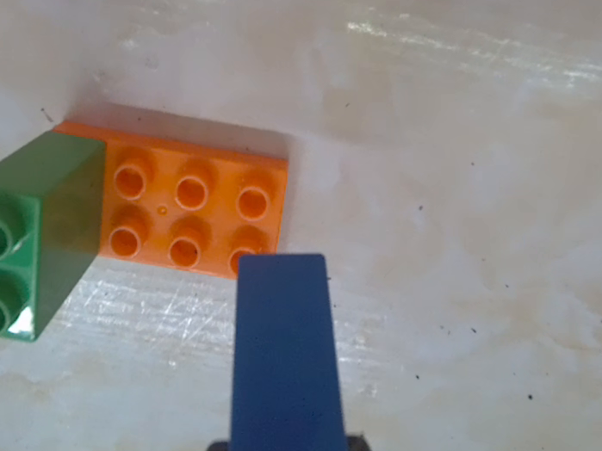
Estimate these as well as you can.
Question: How much distance separates the camera from the point at (418, 131)?
Answer: 160 mm.

Question: How much distance separates the camera from the point at (75, 120)?
Answer: 158 mm.

Question: How much distance separates the camera from the point at (437, 355)?
Answer: 185 mm.

